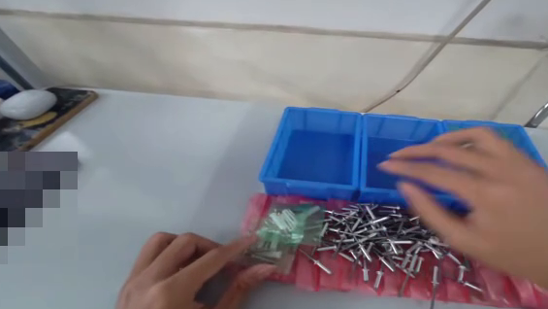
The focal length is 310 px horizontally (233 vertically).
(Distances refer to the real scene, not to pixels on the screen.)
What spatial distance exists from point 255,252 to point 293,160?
15.0cm

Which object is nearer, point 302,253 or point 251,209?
point 302,253

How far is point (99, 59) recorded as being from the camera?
22.56 inches

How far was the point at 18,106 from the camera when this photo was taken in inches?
17.69

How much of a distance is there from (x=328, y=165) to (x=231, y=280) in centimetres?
19.7

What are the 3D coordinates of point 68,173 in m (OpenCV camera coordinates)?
(-0.240, 0.027, 0.406)

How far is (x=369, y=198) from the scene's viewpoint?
30.2 cm

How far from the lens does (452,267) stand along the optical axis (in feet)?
0.832

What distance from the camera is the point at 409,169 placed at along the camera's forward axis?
0.213m

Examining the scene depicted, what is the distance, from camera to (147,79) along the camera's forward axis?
58.4 centimetres

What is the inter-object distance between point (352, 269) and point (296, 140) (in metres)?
0.212

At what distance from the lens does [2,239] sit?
379 millimetres

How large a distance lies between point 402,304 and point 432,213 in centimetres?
12.1

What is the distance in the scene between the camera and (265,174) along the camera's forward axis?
315 millimetres

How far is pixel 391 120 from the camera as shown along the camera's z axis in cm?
36.7

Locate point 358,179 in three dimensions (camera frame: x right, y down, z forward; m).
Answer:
(0.084, 0.032, 0.295)

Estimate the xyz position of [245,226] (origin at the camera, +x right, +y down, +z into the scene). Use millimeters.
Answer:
(-25, 91, 308)

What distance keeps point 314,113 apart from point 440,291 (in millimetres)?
275

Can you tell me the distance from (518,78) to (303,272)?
1.590 feet
